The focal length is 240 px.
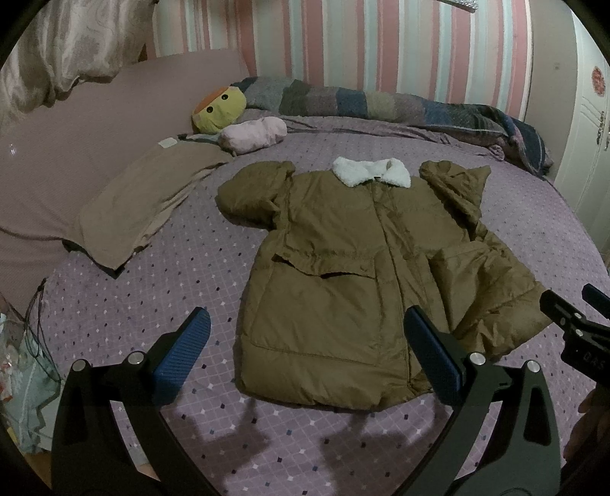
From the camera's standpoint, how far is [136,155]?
76.5cm

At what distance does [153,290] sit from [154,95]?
94.4cm

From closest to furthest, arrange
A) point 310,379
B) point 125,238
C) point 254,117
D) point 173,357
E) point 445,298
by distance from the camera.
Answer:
point 173,357 → point 310,379 → point 445,298 → point 125,238 → point 254,117

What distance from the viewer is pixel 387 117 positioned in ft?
3.493

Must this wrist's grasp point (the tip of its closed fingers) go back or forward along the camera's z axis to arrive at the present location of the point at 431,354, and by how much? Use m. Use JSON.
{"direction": "back", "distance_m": 0.050}

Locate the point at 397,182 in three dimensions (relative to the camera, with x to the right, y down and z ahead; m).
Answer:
(0.277, -0.188, 0.644)

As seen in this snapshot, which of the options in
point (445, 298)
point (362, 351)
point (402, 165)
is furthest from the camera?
point (402, 165)

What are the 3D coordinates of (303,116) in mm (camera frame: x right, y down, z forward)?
(-1, -688, 1133)

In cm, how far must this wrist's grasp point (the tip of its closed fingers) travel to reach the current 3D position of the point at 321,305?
23.9

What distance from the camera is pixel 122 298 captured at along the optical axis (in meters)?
0.409

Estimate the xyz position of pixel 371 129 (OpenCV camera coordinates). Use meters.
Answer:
(0.342, -0.586, 1.057)

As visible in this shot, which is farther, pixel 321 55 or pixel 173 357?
pixel 321 55

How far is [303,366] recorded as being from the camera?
10.91 inches

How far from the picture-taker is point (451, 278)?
0.372 meters

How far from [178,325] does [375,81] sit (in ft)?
5.808

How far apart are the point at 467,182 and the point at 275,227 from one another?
1.790ft

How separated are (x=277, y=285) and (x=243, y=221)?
10.73 inches

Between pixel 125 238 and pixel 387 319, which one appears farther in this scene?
pixel 125 238

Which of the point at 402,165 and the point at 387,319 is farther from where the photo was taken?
the point at 402,165

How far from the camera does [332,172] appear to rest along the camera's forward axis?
2.310 feet

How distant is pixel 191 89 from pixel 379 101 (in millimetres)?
1028

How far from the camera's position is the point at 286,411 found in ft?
0.921

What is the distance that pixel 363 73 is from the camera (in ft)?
4.256

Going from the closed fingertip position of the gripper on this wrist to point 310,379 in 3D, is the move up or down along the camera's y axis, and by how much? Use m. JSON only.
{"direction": "down", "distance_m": 0.134}

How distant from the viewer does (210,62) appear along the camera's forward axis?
3.451 feet

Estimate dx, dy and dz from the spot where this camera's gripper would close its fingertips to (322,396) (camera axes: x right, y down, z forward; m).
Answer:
(0.023, 0.154, 0.122)

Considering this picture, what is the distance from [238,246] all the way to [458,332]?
48.2cm
